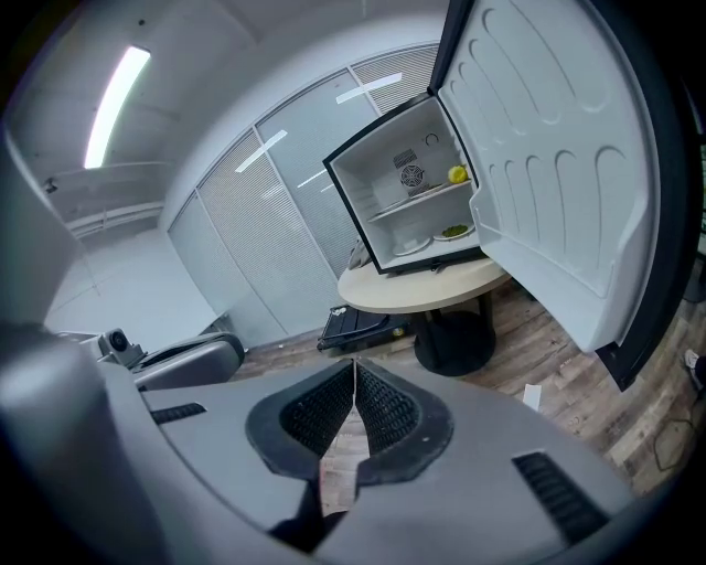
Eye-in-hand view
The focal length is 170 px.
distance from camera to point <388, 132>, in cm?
Roughly 40.3 cm.
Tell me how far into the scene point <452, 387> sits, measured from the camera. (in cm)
6.4 cm, roughly.
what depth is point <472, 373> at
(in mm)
Point <472, 373> sits about 758 mm away.
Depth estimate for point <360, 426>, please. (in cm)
About 80.3 cm.
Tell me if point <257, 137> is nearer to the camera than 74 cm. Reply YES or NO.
NO
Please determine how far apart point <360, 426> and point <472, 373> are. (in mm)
They're about 725 mm apart.
